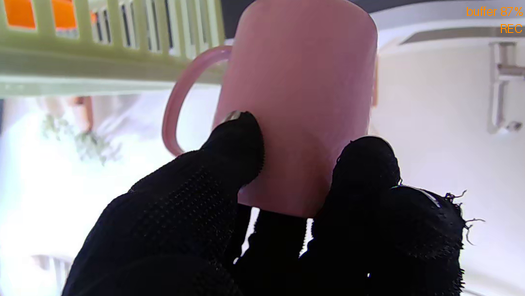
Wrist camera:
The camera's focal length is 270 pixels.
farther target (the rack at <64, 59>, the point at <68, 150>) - the point at <68, 150>
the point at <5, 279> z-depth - 38.0 in
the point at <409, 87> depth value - 15.1 in
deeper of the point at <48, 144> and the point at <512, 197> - the point at <48, 144>
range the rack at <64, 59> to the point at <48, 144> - 34.1 in
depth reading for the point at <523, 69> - 12.8 in
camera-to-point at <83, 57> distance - 5.8 in
